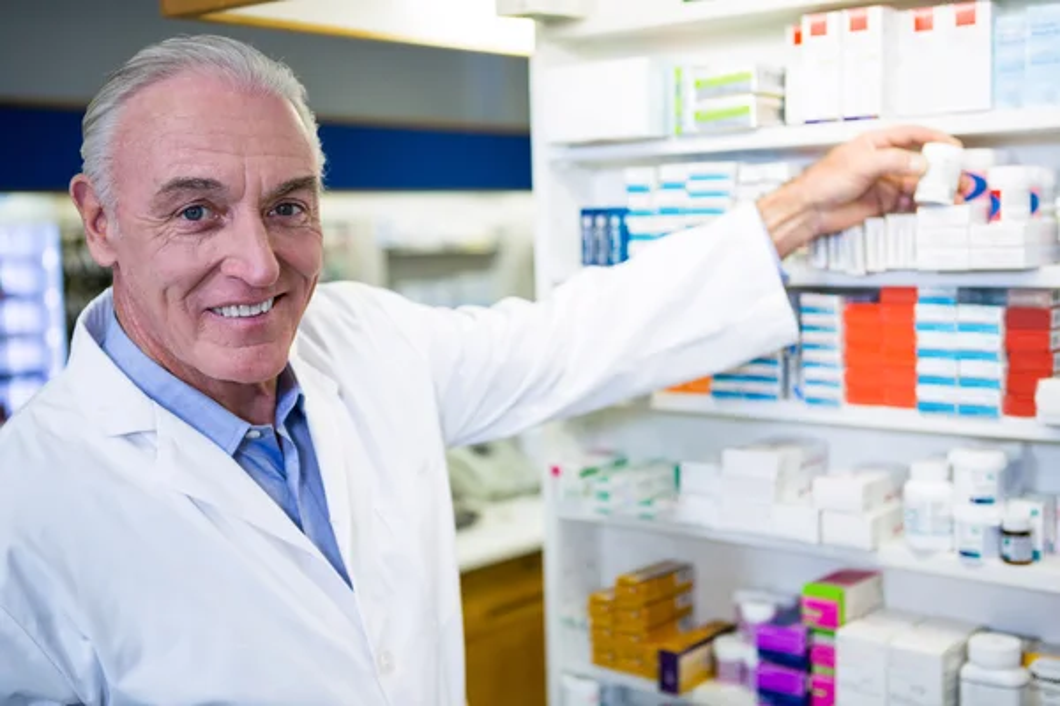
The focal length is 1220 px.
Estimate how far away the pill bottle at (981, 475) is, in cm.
227.1
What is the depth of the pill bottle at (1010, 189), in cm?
217.6
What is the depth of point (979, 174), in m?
2.232
